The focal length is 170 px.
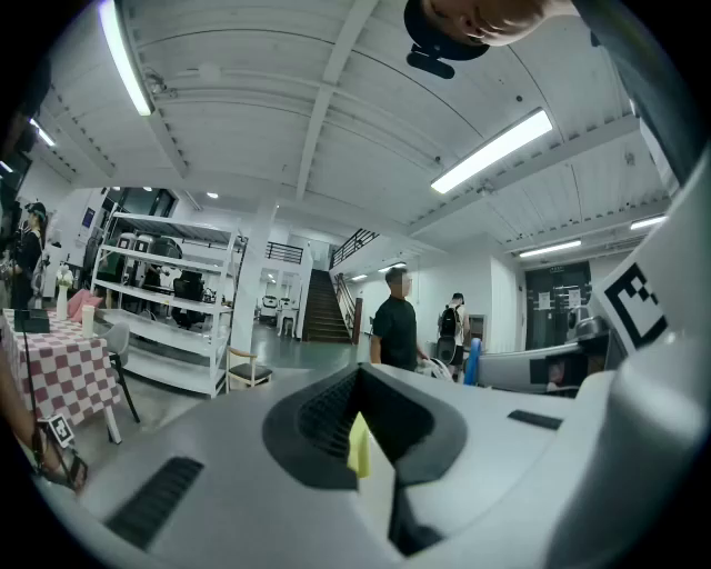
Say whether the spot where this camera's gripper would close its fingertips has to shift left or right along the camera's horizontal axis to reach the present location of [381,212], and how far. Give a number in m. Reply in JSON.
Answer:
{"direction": "right", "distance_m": 0.403}

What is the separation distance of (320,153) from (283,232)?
5267 millimetres

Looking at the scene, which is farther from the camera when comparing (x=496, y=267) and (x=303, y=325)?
(x=303, y=325)

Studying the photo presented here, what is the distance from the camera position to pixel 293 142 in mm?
1467

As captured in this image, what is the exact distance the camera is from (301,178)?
1.82 metres

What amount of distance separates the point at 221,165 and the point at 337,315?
4217mm

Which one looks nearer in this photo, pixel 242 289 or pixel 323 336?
pixel 242 289

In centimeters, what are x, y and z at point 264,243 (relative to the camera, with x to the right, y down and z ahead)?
(-124.6, -51.4, 204.0)

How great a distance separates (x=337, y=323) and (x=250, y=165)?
403.8 centimetres

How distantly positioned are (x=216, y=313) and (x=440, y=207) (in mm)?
3226

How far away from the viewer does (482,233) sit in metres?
2.78

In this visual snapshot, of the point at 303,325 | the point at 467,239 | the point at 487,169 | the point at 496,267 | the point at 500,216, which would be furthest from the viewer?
the point at 303,325

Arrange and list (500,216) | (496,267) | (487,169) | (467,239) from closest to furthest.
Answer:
(487,169) → (500,216) → (496,267) → (467,239)

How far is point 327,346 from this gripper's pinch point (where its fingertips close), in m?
3.83

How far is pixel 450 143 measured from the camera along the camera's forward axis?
1254 millimetres

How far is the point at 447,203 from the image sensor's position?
2.20 metres

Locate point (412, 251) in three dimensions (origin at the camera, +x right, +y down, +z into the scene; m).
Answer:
(1.444, -0.800, 4.210)

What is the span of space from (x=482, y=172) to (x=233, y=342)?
11.970 feet

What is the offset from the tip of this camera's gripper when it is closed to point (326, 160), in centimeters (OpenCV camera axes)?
(-38.8, -151.8, 161.6)

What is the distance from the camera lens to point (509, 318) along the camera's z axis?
2.80 metres

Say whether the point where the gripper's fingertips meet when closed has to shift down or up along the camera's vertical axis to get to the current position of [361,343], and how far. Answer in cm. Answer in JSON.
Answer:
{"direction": "down", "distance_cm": 163.7}

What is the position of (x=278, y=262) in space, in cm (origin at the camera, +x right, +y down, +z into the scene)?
(-284.8, -69.3, 561.7)

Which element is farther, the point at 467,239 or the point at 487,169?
the point at 467,239

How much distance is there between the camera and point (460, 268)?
3.19 m

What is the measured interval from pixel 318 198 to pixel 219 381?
9.213ft

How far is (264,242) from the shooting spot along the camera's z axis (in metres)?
2.04

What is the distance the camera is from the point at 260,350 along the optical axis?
8.134 ft
